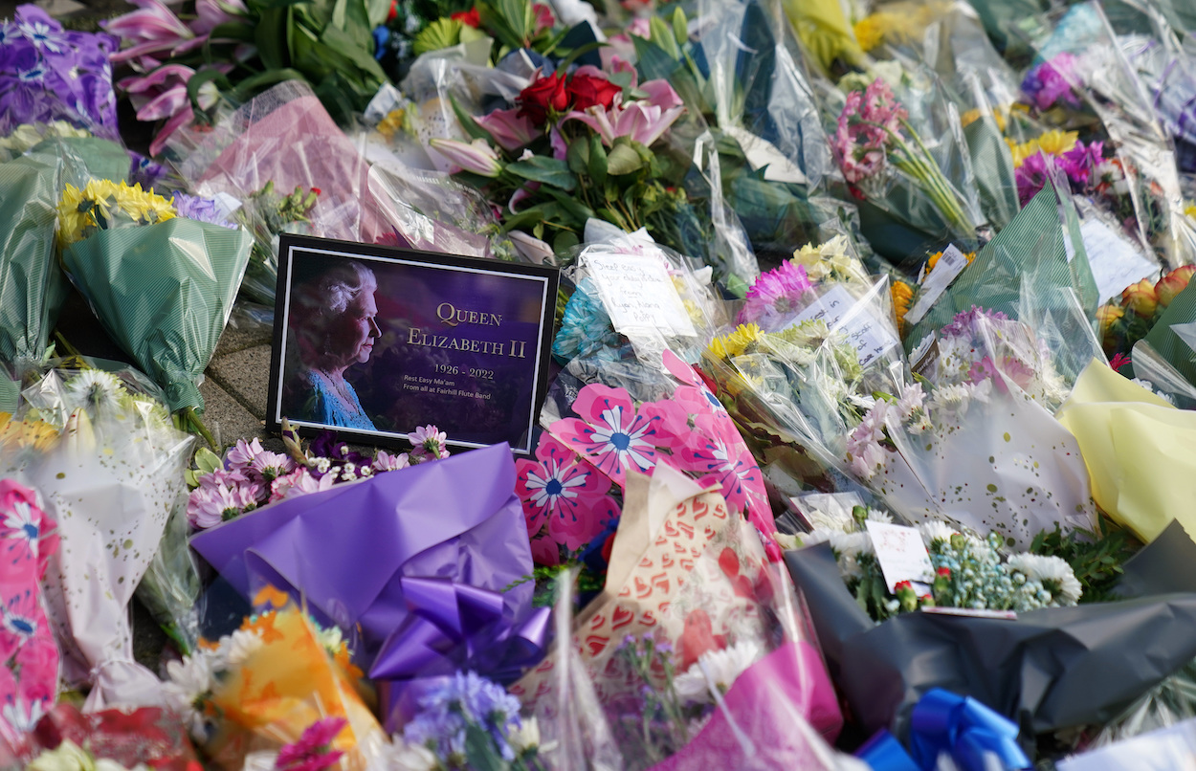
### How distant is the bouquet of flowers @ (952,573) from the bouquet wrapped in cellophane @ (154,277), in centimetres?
99.6 centimetres

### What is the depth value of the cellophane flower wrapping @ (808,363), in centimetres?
128.8 centimetres

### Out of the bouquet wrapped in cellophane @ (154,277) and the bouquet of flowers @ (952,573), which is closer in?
The bouquet of flowers

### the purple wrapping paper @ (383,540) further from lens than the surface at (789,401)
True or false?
False

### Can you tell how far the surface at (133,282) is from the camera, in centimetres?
135.9 centimetres

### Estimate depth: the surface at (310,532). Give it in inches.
41.8 inches

